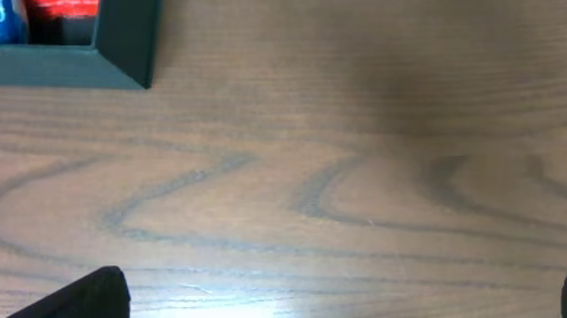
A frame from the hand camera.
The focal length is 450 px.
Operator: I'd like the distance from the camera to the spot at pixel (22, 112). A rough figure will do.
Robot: 14 inches
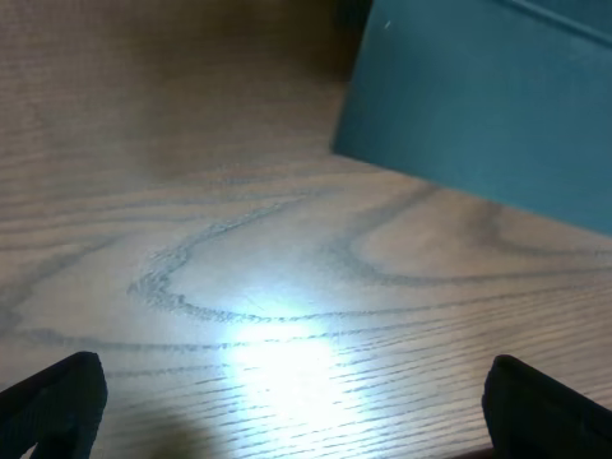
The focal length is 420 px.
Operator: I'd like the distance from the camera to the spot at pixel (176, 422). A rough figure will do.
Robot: 10 inches
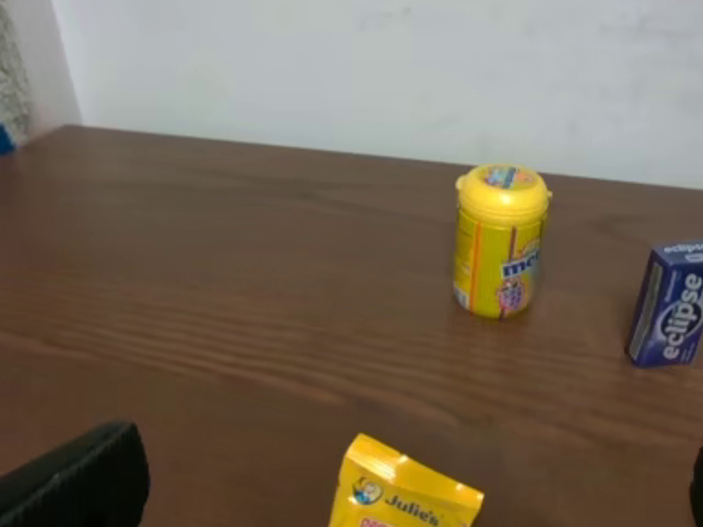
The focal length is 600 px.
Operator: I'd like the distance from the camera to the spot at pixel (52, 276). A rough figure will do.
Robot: 18 inches
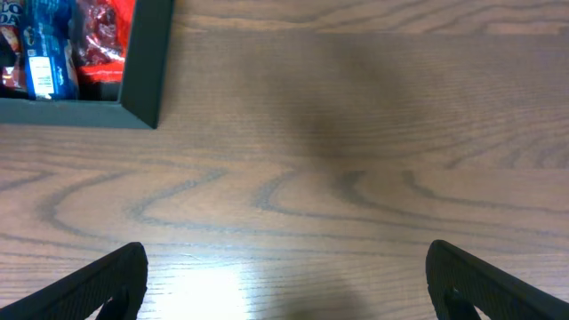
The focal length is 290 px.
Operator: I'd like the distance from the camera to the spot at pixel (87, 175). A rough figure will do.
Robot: 13 inches
